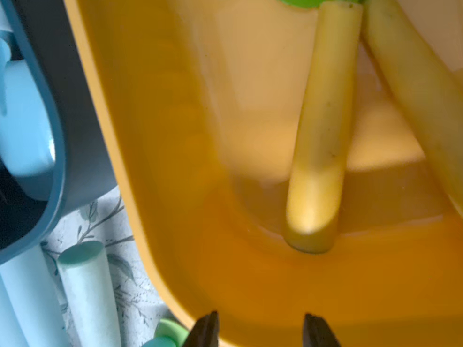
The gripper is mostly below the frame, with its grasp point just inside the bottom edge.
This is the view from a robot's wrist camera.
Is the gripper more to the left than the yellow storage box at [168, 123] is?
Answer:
No.
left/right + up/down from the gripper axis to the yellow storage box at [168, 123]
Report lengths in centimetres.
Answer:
Left: 5 cm; up: 4 cm.
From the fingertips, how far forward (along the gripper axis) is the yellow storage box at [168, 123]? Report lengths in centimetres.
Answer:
Approximately 7 cm.
